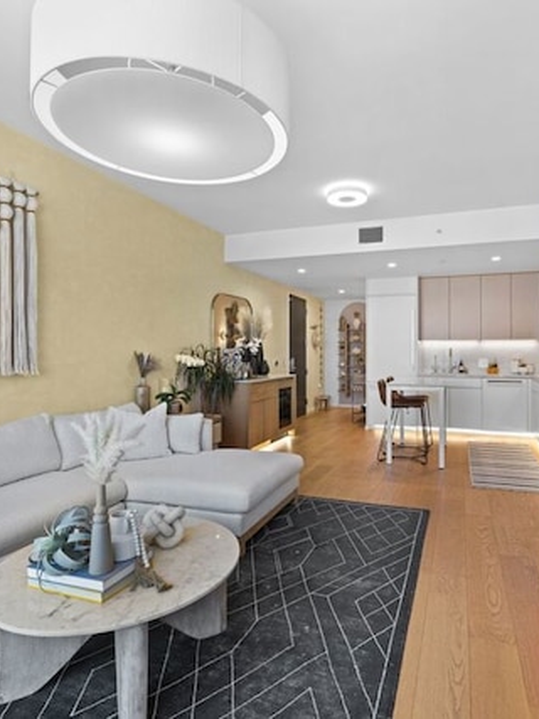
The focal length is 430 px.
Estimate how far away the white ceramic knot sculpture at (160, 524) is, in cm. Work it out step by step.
Endpoints: (162, 504), (162, 549)
True size ≈ 19.8 cm
Apparent size = 549 − 504 = 45 px
Depth = focal length × true size / apparent size = 430 × 19.8 / 45 = 189.2 cm
